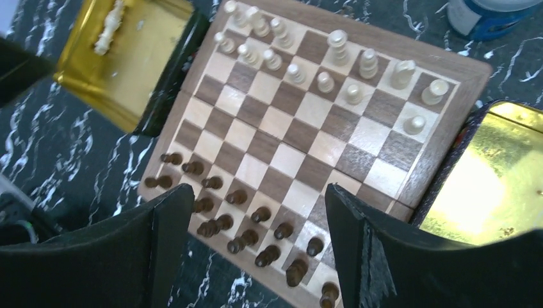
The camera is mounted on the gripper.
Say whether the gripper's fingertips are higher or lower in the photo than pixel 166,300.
higher

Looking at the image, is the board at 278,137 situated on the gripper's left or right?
right

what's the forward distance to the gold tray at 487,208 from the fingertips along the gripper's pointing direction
about 0.040 m

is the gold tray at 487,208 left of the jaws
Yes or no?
no

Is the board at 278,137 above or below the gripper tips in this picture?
above

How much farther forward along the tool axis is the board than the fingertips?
about 0.123 m

